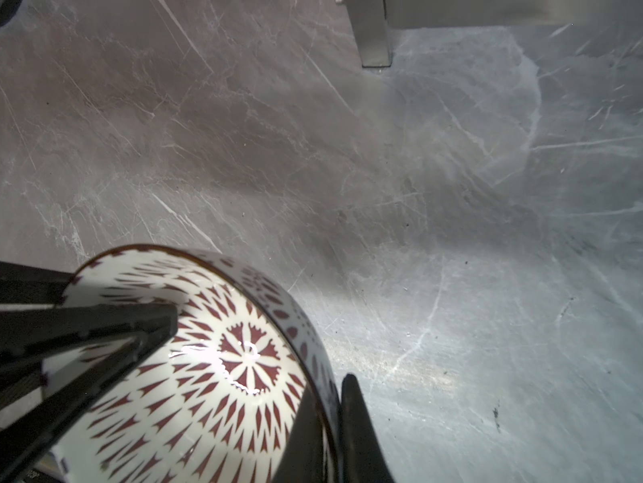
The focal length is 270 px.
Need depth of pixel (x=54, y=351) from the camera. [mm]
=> 86 mm
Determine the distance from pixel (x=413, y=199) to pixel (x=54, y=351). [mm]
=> 182 mm
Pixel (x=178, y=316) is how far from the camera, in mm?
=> 130 mm
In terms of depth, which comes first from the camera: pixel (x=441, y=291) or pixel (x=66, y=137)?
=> pixel (x=441, y=291)
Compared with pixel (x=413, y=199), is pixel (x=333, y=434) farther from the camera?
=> no
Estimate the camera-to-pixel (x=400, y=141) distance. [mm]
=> 182 mm
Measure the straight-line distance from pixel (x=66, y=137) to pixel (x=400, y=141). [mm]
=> 331 mm
